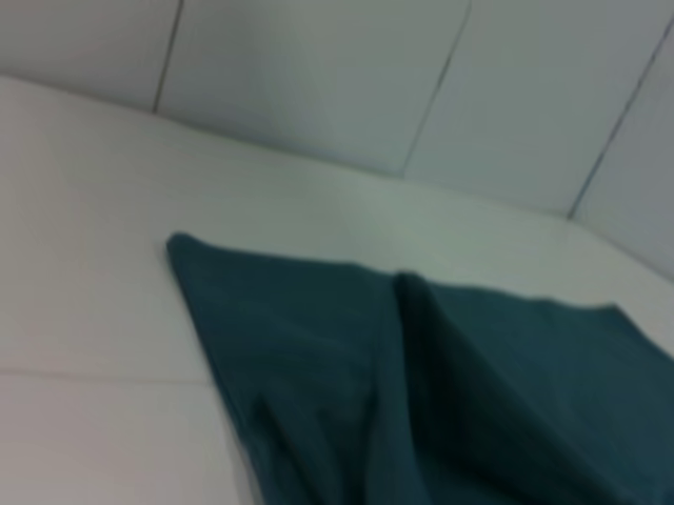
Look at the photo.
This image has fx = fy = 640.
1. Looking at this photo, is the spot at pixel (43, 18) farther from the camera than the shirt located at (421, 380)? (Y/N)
Y
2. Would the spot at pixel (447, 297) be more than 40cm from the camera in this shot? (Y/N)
Y
